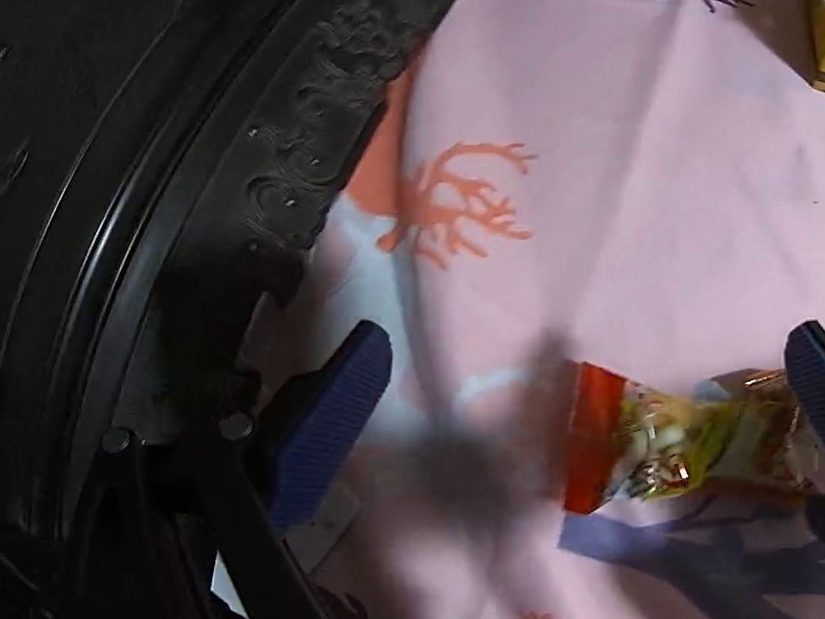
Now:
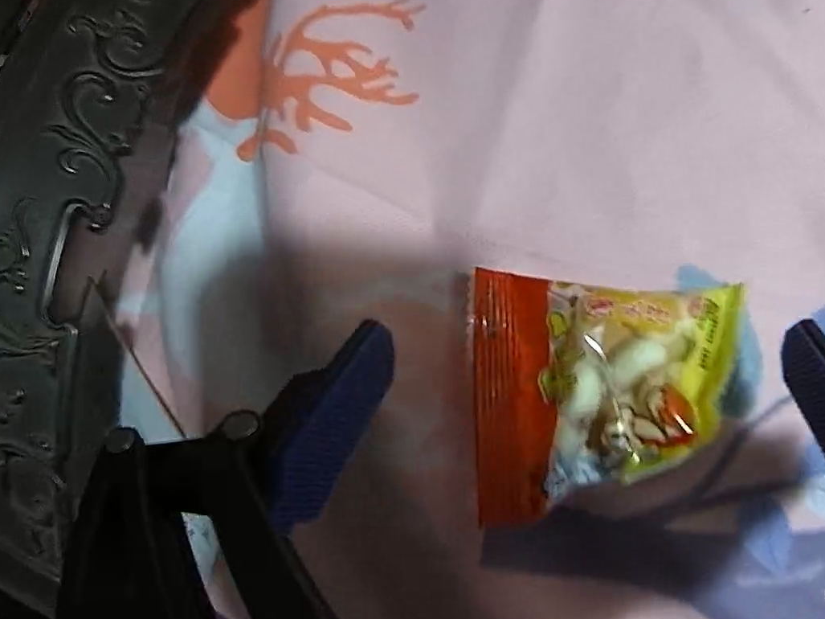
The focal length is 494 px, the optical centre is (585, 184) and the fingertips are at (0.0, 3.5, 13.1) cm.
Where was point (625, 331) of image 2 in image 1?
[665, 418]
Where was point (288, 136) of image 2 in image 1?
[440, 256]
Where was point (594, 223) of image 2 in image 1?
[649, 346]
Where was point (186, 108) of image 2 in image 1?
[332, 200]
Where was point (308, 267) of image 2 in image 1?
[455, 357]
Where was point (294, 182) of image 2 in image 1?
[445, 293]
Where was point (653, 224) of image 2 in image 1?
[686, 353]
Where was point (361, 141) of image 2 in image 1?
[493, 266]
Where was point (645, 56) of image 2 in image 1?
[696, 230]
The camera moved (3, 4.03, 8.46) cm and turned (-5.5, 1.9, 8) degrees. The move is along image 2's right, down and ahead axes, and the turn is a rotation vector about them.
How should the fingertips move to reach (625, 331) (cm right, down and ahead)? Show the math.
In image 1: (665, 418)
Lens distortion: too large to triangulate
Estimated depth: about 11.5 cm
Right of the camera = (x - centre x) * depth / focal length = (625 - 585) * 11.5 / 494 = 0.9 cm
Down from the camera = (y - centre y) * depth / focal length = (331 - 184) * 11.5 / 494 = 3.4 cm
Offset = (right, down, depth) - fingertips = (0.9, 3.4, 11.5) - (0.0, 3.5, 13.1) = (0.9, -0.1, -1.6) cm
Would the fingertips close on that exact spot? yes
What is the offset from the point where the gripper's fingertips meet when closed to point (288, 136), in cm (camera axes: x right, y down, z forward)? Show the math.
In image 1: (440, 256)
Lens distortion: too large to triangulate
Estimated depth: about 15.4 cm
Right of the camera: about -10.7 cm
Down from the camera: about -1.7 cm
Offset = (right, down, depth) - fingertips = (-10.7, -1.7, 15.4) - (0.0, 3.5, 13.1) = (-10.7, -5.2, 2.3) cm
Would the fingertips close on that exact spot? no
